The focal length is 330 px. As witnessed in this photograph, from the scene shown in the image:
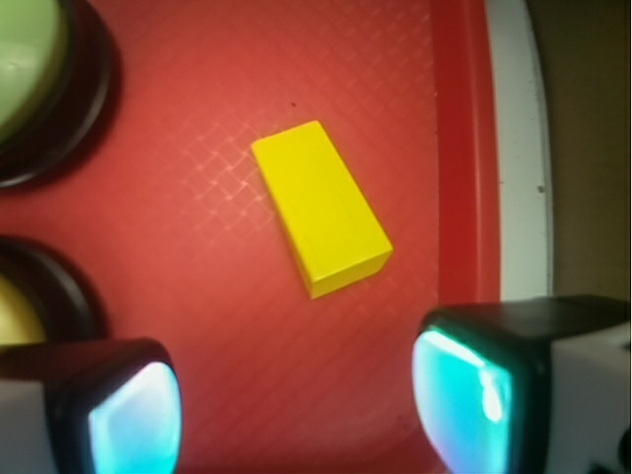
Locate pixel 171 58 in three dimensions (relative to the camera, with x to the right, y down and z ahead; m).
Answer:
(-0.053, -0.075, 0.129)

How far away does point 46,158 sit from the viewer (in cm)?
11.3

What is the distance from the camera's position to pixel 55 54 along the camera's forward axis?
95 millimetres

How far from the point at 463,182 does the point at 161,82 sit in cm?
12.9

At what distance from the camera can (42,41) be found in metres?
0.09

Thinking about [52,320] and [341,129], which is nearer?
[52,320]

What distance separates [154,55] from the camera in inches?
5.03

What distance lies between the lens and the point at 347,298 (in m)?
0.13

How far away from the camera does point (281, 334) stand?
129mm

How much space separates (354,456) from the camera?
0.13 meters

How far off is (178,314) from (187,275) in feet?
0.05

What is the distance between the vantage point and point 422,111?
0.14 meters

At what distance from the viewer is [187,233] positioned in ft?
0.42

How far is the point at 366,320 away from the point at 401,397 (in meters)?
0.04

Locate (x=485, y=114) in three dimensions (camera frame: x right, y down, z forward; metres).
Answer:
(0.073, -0.051, 0.125)

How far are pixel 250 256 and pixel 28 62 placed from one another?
9.8 cm

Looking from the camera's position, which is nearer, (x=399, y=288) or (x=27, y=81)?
(x=27, y=81)

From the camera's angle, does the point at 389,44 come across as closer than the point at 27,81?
No

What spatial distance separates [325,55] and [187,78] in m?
0.06

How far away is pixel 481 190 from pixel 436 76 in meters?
0.06

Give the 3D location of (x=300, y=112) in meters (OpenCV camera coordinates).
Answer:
(0.000, -0.053, 0.133)
